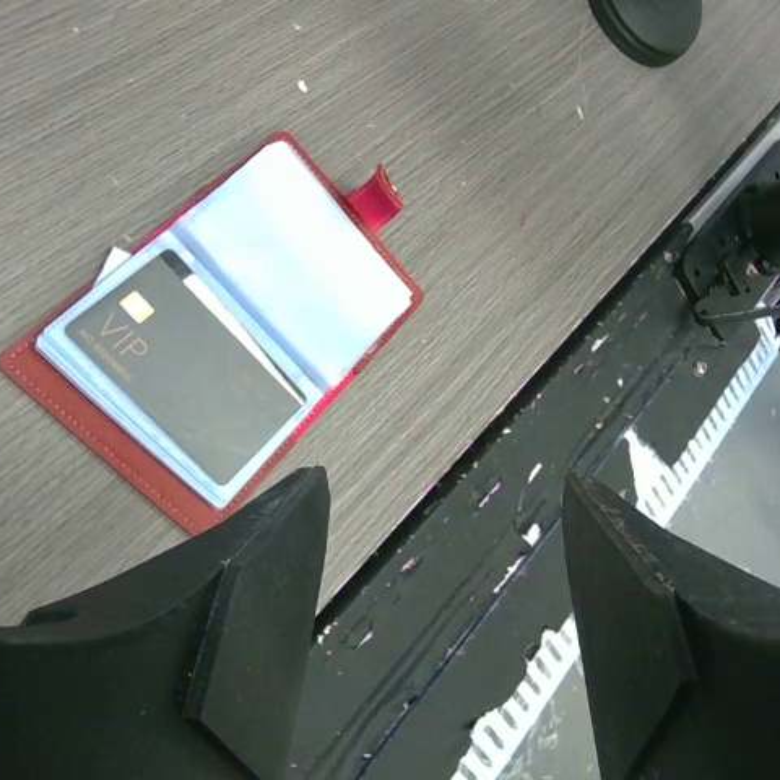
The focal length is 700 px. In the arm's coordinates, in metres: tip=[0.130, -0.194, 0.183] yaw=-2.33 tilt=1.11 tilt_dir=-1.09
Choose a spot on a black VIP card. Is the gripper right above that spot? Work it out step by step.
Black VIP card: pixel (160, 333)
Where the gripper would land: (221, 483)
Error right in the picture ≈ -0.028 m
Error up in the picture ≈ 0.059 m
Picture right, in the arm's axes = (cos(yaw), sin(yaw)) = (cos(-2.33), sin(-2.33)) = (-0.688, -0.725)
Picture up, in the arm's axes = (-sin(yaw), cos(yaw)) = (0.725, -0.688)
Move = error right × picture right + error up × picture up = -0.028 × (-0.688, -0.725) + 0.059 × (0.725, -0.688) = (0.062, -0.020) m
New position = tip + move = (0.130, -0.194) + (0.062, -0.020) = (0.192, -0.214) m
Length of the move = √(0.062² + (-0.020)²) = 0.065 m
Lined up (within 0.02 m)? 0.065 ≥ 0.02, so no
